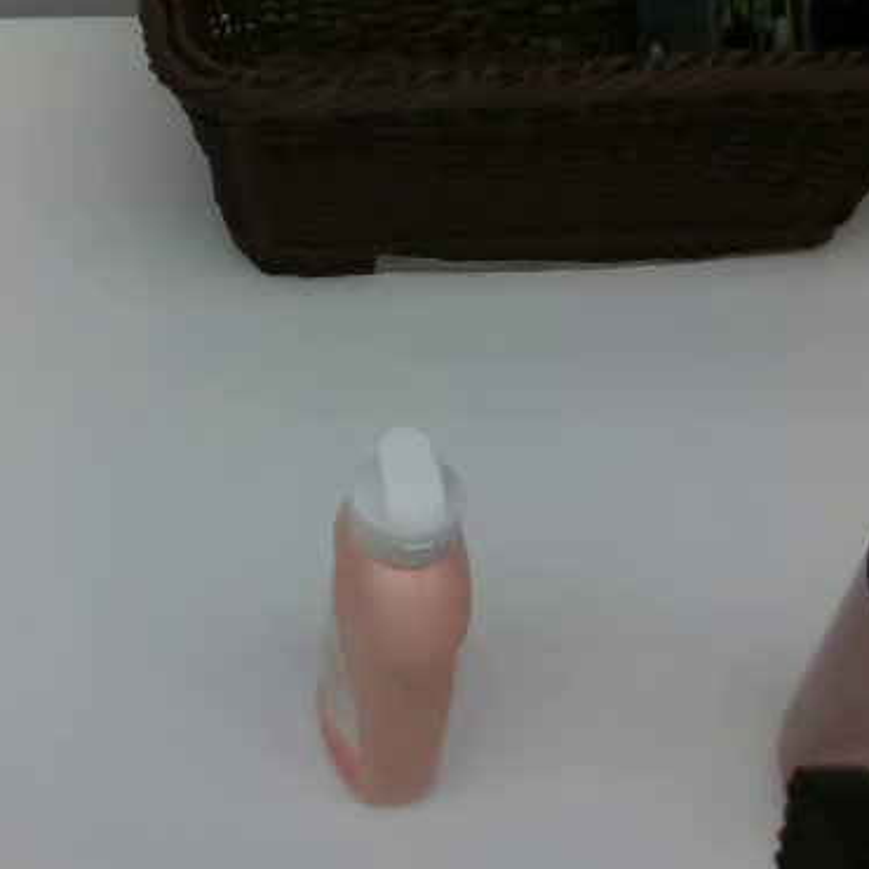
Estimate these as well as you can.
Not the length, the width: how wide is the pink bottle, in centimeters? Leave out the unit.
3.6
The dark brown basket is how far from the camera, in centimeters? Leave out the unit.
49.7
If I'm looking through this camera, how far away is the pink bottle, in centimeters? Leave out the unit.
34.4
